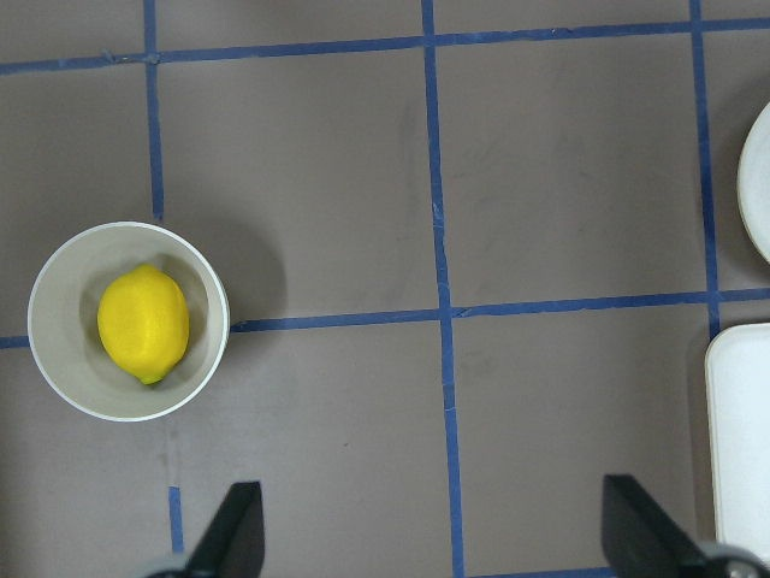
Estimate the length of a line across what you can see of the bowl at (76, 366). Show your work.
True size ≈ 15.0 cm
Edge pixels: (128, 222), (128, 420)
Apparent size = 420 - 222 = 198 px
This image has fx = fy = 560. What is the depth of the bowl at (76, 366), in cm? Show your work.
Distance = focal length × true size / apparent size = 560 × 15.0 / 198 = 42.4 cm
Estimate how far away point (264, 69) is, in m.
0.488
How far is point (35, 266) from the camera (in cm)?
49.0
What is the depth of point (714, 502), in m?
0.497
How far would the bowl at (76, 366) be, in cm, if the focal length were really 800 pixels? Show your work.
Distance = focal length × true size / apparent size = 800 × 15.0 / 198 = 60.6 cm
